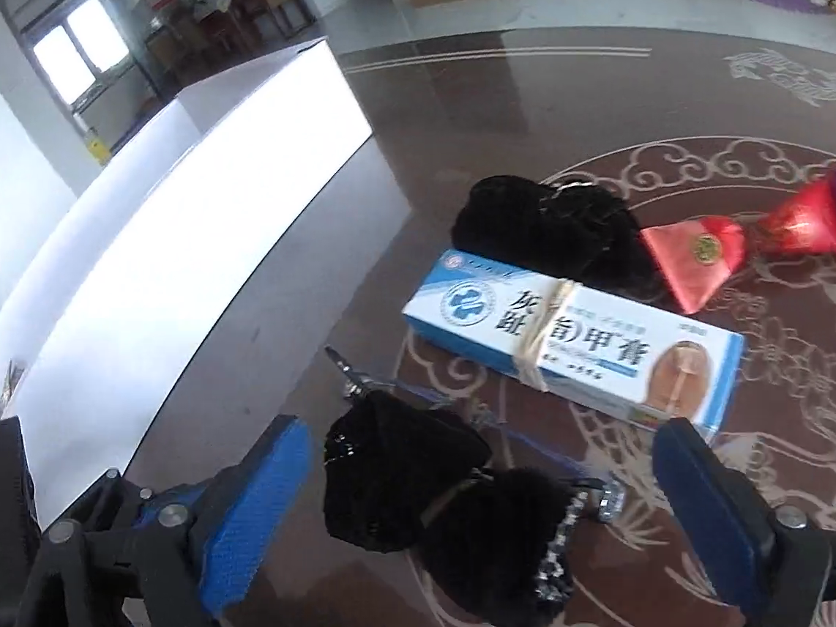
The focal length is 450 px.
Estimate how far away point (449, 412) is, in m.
0.195
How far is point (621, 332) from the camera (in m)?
0.170
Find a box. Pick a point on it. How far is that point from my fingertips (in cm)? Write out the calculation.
Where the fingertips would meet: at (481, 421), depth ≈ 12.9 cm
Box: at (643, 365), depth ≈ 16.0 cm
Ahead = object depth − fingertip depth = 16.0 − 12.9 = 3.1 cm
Right of the fingertips ≈ 6.1 cm
Down from the fingertips ≈ -1.1 cm
Straight-line distance = √(ahead² + right² + down²) = √(3.1² + 6.1² + (-1.1)²) = 6.9 cm
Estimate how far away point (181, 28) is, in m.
3.095
